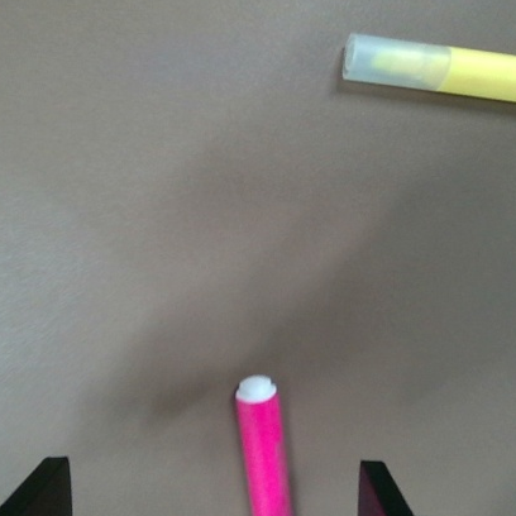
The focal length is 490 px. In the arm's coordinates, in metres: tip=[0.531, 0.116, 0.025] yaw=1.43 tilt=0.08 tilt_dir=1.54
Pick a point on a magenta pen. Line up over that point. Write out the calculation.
Magenta pen: at (267, 482)
Going straight down, the gripper lands at: (218, 435)
Gap right in the picture ≈ 0.019 m
Gap up in the picture ≈ -0.019 m
Picture right, in the arm's axes = (cos(yaw), sin(yaw)) = (cos(1.43), sin(1.43)) = (0.140, 0.990)
Picture up, in the arm's axes = (-sin(yaw), cos(yaw)) = (-0.990, 0.140)
Move = gap right · picture right + gap up · picture up = 0.019 · (0.140, 0.990) + (-0.019) · (-0.990, 0.140) = (0.021, 0.016) m
Target = tip + move = (0.531, 0.116) + (0.021, 0.016) = (0.552, 0.132) m
Distance to move = √(0.021² + 0.016²) = 0.026 m
Lined up before the move (within 0.02 m)? 0.026 ≥ 0.02, so no
